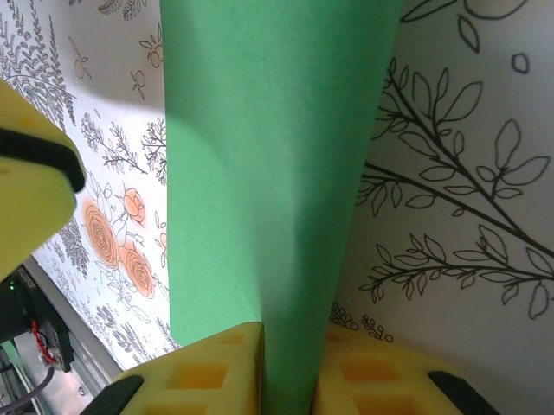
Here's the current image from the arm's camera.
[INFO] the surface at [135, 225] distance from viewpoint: 15.7 centimetres
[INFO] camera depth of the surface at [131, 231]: 16.2 centimetres
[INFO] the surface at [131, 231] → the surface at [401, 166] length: 13.6 centimetres
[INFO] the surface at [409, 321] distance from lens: 7.7 centimetres
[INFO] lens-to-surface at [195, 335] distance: 14.3 centimetres
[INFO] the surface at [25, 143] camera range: 8.7 centimetres
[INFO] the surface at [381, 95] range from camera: 6.6 centimetres
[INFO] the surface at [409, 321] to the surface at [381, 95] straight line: 5.0 centimetres
